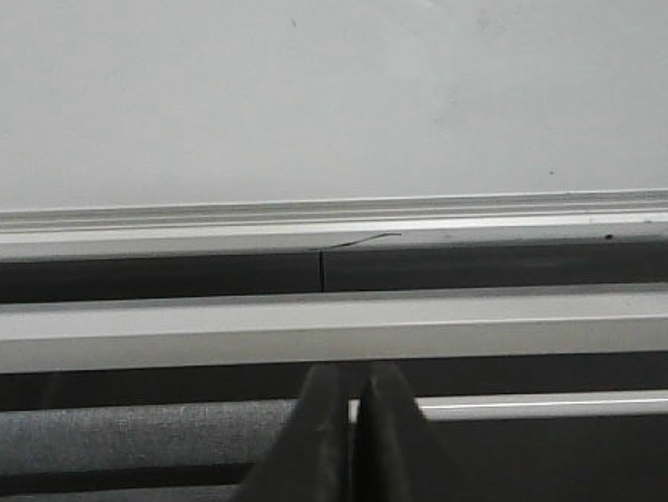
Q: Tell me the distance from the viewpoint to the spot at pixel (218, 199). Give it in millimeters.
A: 254
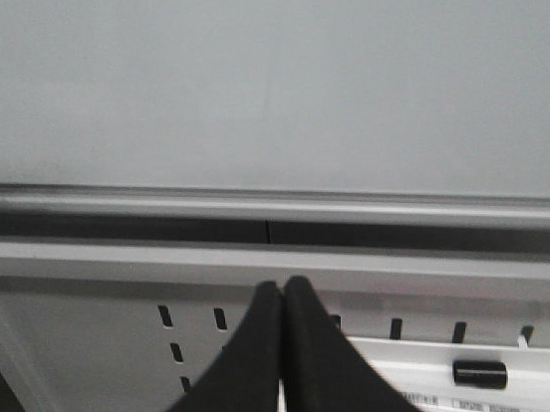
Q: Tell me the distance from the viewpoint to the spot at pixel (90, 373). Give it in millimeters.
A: 413
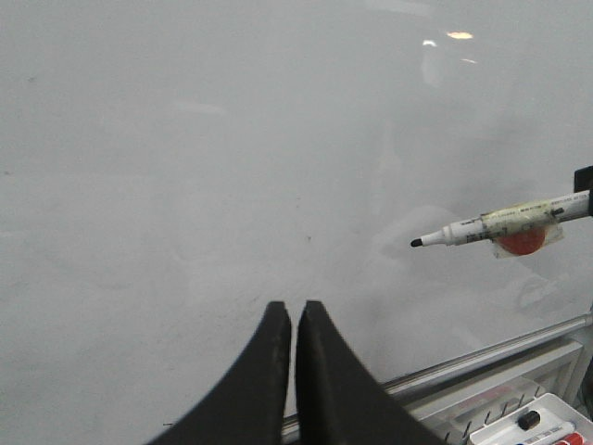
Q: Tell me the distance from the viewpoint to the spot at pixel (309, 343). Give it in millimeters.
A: 91
